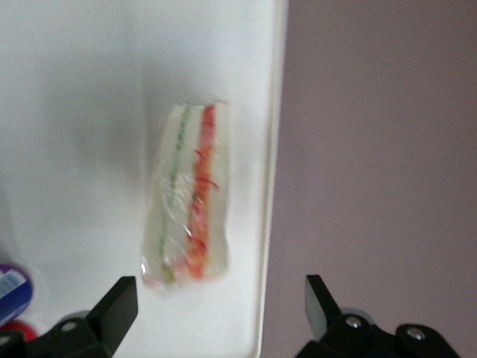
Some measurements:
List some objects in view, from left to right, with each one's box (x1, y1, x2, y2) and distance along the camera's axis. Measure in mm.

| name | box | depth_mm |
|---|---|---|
| white plastic tray | [0, 0, 286, 358] | 236 |
| red round object | [0, 320, 37, 342] | 259 |
| wrapped sandwich | [142, 102, 229, 287] | 190 |

